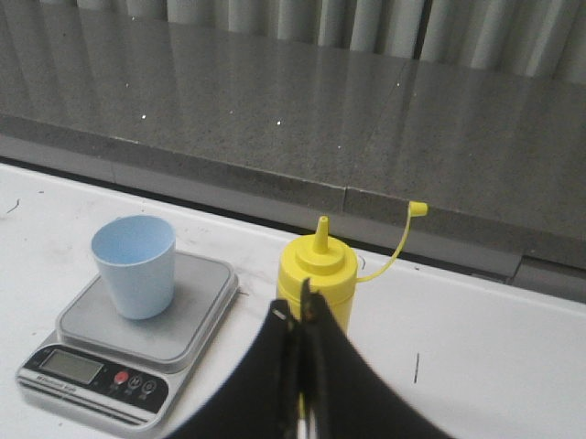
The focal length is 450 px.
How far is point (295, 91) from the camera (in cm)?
83.7
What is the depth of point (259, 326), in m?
0.494
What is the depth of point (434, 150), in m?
0.669
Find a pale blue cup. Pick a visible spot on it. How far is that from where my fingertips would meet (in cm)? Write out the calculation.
Where the fingertips would meet: at (301, 332), depth ≈ 11.7 cm
Pale blue cup: at (133, 247), depth ≈ 44.6 cm
Ahead = object depth - fingertip depth = 44.6 - 11.7 = 32.9 cm
Right of the fingertips ≈ -15.8 cm
Down from the fingertips ≈ 0.6 cm
Straight-line distance = √(ahead² + right² + down²) = √(32.9² + (-15.8)² + 0.6²) = 36.5 cm
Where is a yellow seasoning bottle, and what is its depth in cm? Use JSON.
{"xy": [318, 256], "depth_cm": 34.8}
